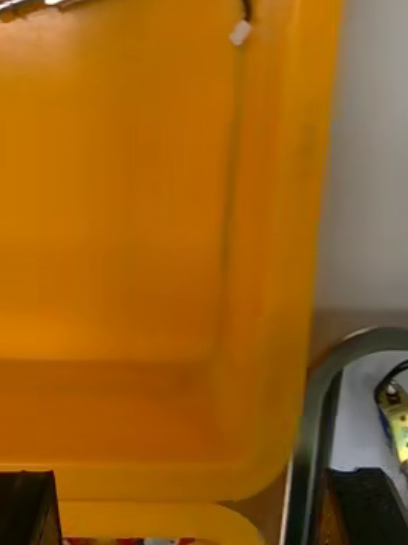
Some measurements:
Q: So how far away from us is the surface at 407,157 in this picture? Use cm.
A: around 25.8 cm
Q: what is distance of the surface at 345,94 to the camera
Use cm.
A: around 24.7 cm
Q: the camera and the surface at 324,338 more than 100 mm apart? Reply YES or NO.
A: YES
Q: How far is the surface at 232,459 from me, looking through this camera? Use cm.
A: around 22.3 cm
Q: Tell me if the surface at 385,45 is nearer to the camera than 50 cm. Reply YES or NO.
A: YES
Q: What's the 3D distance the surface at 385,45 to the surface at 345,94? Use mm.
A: around 26 mm
